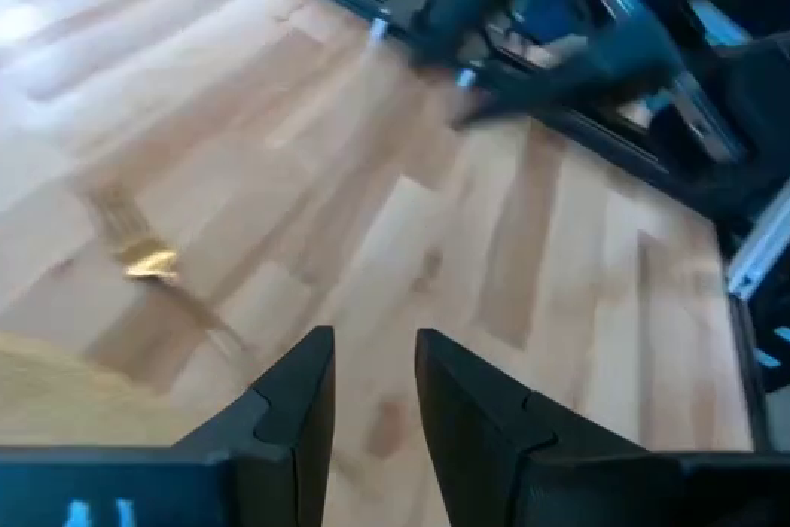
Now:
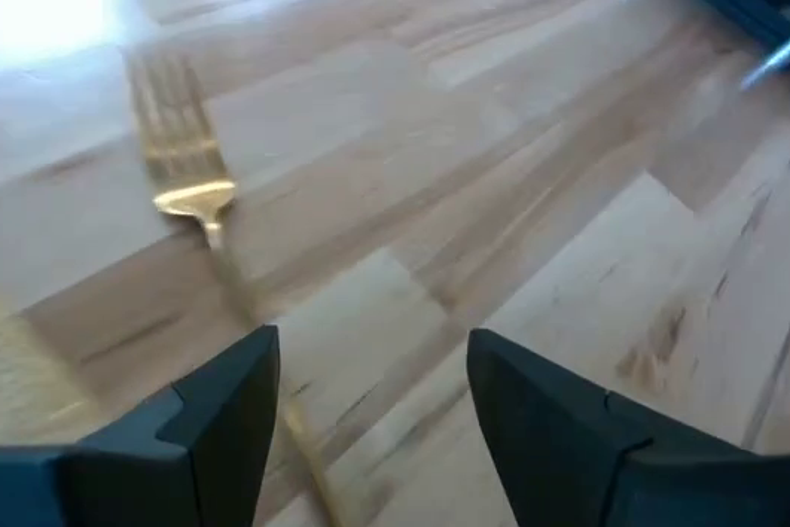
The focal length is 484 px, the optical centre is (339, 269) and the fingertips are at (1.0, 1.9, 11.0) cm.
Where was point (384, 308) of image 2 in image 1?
[280, 294]
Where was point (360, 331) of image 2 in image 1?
[271, 310]
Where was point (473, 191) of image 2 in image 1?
[308, 213]
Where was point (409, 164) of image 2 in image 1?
[267, 206]
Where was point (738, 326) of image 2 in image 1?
[467, 248]
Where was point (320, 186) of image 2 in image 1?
[221, 234]
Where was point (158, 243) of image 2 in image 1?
[138, 295]
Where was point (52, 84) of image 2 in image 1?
[25, 214]
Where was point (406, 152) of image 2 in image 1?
[263, 199]
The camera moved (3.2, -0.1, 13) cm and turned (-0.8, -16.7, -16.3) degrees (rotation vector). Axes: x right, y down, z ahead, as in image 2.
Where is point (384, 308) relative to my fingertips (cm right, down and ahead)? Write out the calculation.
In image 1: (280, 294)
Lens distortion: small
Corrected for the turn = (280, 294) rotated by (0.8, 16.7, 16.3) degrees = (416, 290)
Shift in x = 416 - 384 = 32 px
Pixels from centre = 416 - 339 = 77 px
Depth = (focal length * move right - pixels from centre * move ahead) / shift = (484 * 3.2 - 77 * 13) / 32 = (1548.8 - 1001) / 32 = 547.8 / 32 = 17.1 cm
Right of the camera = (x - centre x) * depth / focal length = (384 - 339) * 17.1 / 484 = 1.6 cm
Down from the camera = (y - centre y) * depth / focal length = (308 - 269) * 17.1 / 484 = 1.4 cm
From the fingertips = (right, down, depth) - fingertips = (1.6, 1.4, 17.1) - (1.0, 1.9, 11.0) = (0.6, -0.5, 6.1) cm
Between the fingers? no
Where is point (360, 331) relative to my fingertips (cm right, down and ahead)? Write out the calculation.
In image 1: (271, 310)
Lens distortion: small
Corrected for the turn = (271, 310) rotated by (0.8, 16.7, 16.3) degrees = (403, 303)
Shift in x = 403 - 360 = 43 px
Pixels from centre = 403 - 339 = 64 px
Depth = (focal length * move right - pixels from centre * move ahead) / shift = (484 * 3.2 - 64 * 13) / 43 = (1548.8 - 832) / 43 = 716.8 / 43 = 16.7 cm
Right of the camera = (x - centre x) * depth / focal length = (360 - 339) * 16.7 / 484 = 0.7 cm
Down from the camera = (y - centre y) * depth / focal length = (331 - 269) * 16.7 / 484 = 2.1 cm
From the fingertips = (right, down, depth) - fingertips = (0.7, 2.1, 16.7) - (1.0, 1.9, 11.0) = (-0.3, 0.2, 5.7) cm
Between the fingers? no
